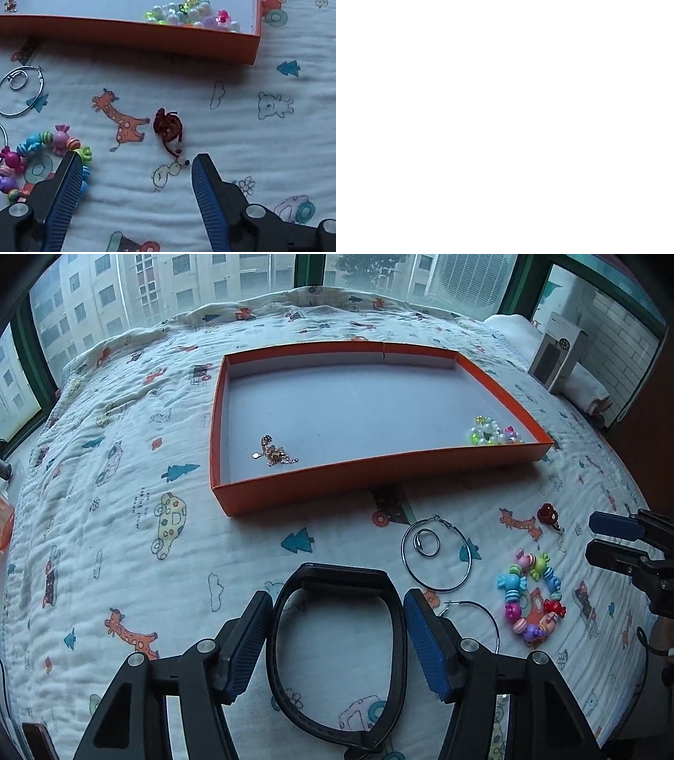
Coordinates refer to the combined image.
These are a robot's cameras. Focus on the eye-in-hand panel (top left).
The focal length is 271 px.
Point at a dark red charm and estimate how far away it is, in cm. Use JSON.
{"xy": [167, 124], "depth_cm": 16.6}
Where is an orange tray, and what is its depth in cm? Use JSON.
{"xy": [117, 33], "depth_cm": 19.7}
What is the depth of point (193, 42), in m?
0.177
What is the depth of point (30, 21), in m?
0.216
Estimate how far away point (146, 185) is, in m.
0.154
